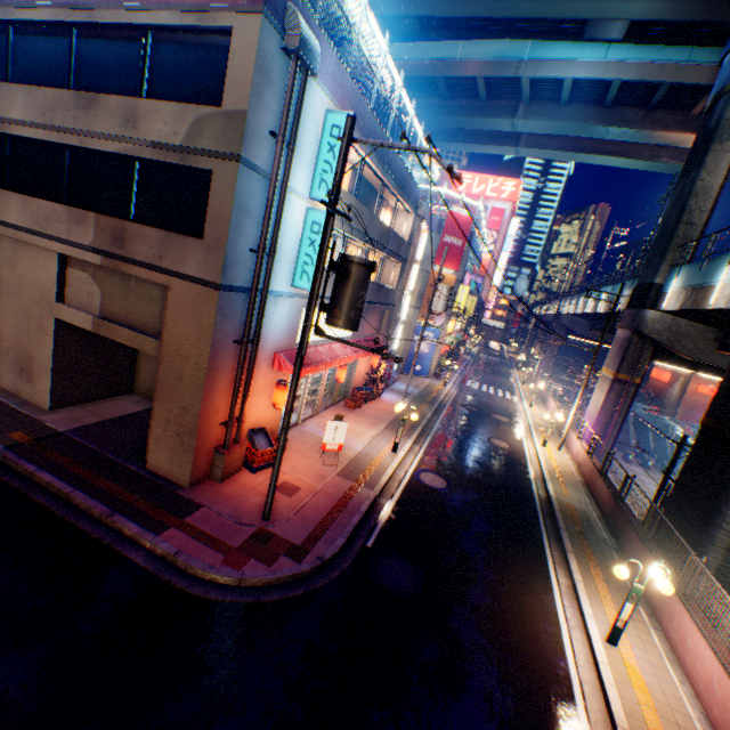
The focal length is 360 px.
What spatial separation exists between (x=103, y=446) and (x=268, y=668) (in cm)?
844

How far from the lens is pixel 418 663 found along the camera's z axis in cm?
727

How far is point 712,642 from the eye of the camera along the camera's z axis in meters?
7.77

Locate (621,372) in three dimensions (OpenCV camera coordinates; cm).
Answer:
(1636, 47, 2331)

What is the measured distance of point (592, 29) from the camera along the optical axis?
2350 centimetres

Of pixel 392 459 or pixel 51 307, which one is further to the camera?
pixel 392 459

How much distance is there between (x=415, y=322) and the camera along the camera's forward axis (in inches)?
1201

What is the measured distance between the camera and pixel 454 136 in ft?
128

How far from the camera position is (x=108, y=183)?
35.4ft

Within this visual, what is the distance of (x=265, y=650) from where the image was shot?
6789 mm

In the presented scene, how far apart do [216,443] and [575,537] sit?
1255 centimetres

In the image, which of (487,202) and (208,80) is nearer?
(208,80)

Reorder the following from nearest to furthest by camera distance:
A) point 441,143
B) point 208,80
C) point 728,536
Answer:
point 208,80, point 728,536, point 441,143

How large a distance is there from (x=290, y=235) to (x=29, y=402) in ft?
35.6

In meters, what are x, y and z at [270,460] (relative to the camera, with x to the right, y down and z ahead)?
(-3.16, 3.20, 12.27)

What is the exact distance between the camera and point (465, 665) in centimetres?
747

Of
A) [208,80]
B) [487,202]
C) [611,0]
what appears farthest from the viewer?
[487,202]

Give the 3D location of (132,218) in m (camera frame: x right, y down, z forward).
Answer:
(-6.35, -4.01, 9.99)

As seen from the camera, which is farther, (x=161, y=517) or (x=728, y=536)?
(x=728, y=536)

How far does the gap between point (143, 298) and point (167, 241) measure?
2.24m

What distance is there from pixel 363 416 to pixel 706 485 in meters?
13.5

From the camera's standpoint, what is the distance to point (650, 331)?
72.4 ft

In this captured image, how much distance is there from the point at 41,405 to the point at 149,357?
370 centimetres
